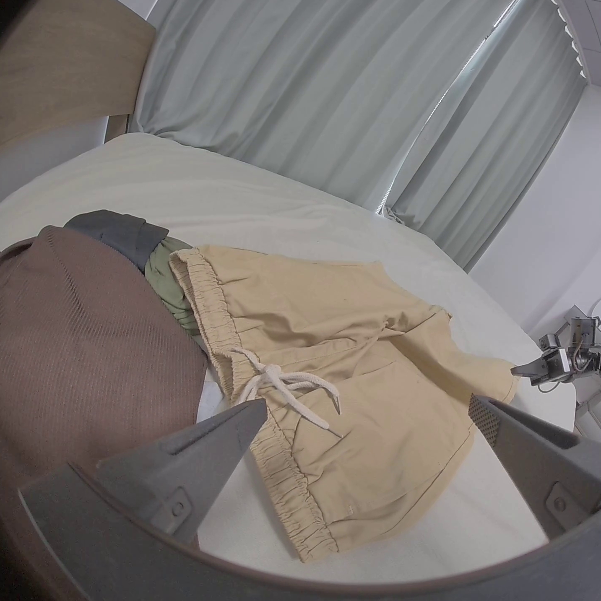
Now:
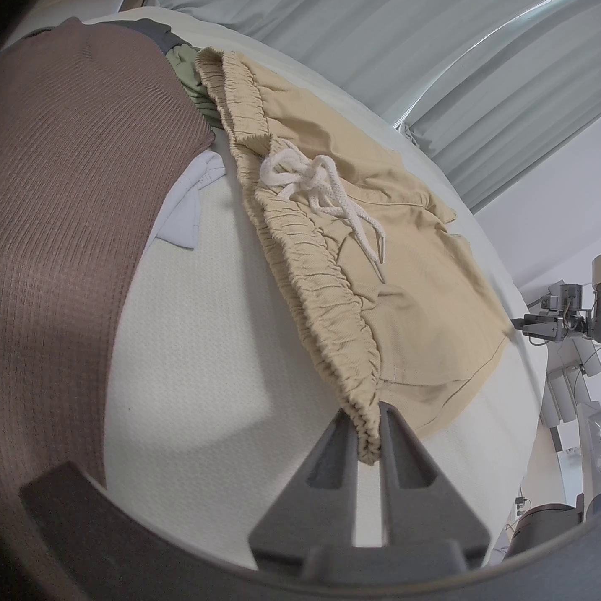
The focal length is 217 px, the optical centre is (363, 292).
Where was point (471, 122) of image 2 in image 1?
[446, 186]
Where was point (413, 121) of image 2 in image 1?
[393, 202]
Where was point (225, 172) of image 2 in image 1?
[223, 395]
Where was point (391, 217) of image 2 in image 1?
[366, 377]
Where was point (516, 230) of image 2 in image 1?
[516, 271]
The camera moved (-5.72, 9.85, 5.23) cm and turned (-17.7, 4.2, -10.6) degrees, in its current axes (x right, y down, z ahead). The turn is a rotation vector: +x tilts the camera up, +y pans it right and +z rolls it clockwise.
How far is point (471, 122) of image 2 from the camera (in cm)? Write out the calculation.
In image 1: (446, 186)
Lens distortion: too large to triangulate
Depth by eye: about 114.9 cm
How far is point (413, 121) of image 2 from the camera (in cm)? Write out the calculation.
In image 1: (393, 202)
Lens distortion: too large to triangulate
Depth by eye: about 112.7 cm
